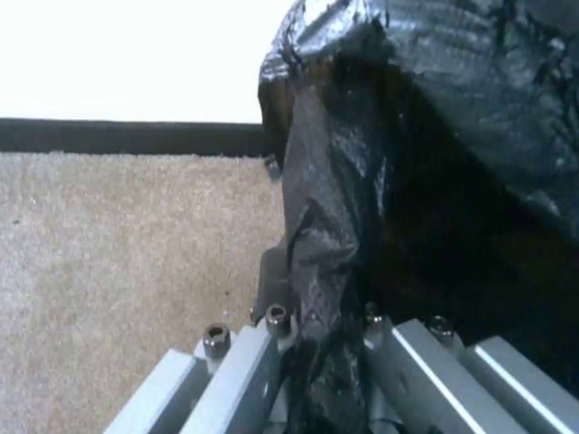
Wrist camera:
does the point at (240, 49) sit further than 80 cm away from the lens
Answer yes or no. No.
the depth at the point at (160, 164), in centimetres? 54.9 cm.
Give me the range from the camera to the point at (231, 130). Use centimetres. 54.2 cm.
